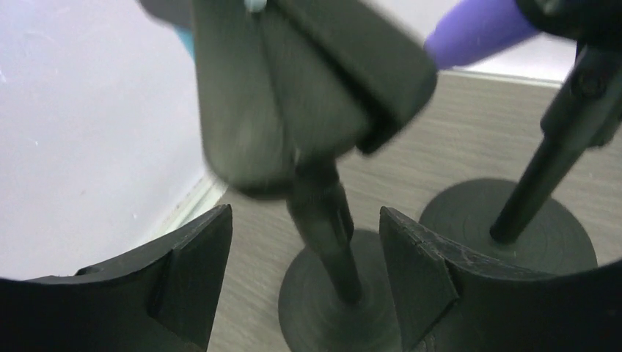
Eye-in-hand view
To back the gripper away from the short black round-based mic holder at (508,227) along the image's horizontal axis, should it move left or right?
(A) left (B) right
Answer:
(A)
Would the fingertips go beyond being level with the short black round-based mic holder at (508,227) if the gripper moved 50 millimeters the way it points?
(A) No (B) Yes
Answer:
(B)
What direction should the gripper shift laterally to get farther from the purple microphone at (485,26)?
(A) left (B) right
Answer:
(A)
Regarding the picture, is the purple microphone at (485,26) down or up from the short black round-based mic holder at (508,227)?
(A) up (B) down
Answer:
(A)
